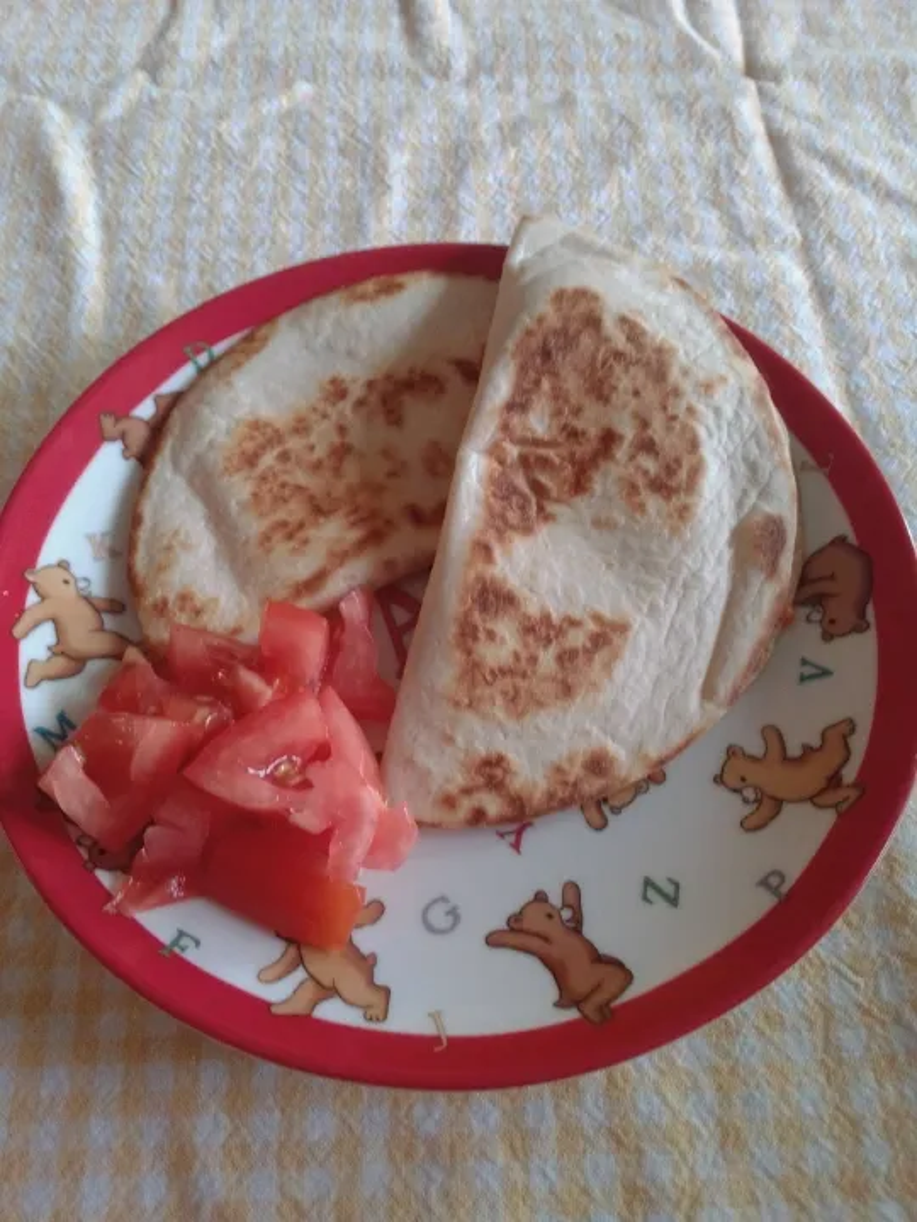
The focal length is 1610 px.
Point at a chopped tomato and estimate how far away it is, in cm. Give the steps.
Pixel: (279, 881)
Edge pixels: (208, 842), (352, 924)
Size in pixels = sqrt((352 - 208)^2 + (924 - 842)^2) = 166 px
True size ≈ 3.6 cm
Depth = focal length * true size / size in pixels = 1610 * 3.6 / 166 = 34.9 cm
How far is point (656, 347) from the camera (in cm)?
39.9
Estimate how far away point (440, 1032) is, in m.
0.341
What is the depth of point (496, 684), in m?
0.375
